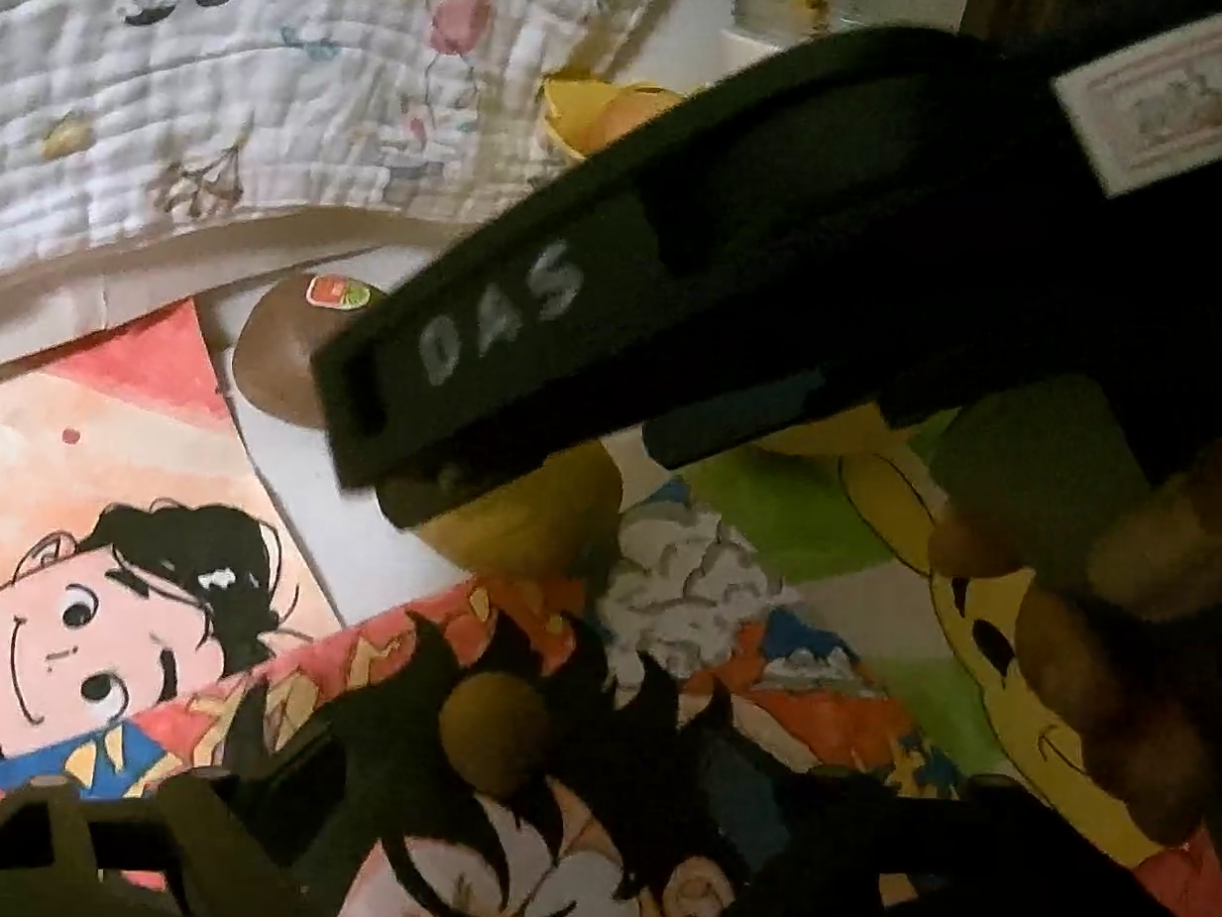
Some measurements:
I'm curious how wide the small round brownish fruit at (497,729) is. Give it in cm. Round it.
3 cm
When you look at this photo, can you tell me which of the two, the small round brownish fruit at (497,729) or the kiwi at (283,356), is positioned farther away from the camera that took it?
The kiwi
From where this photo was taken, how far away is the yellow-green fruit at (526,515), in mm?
195 mm
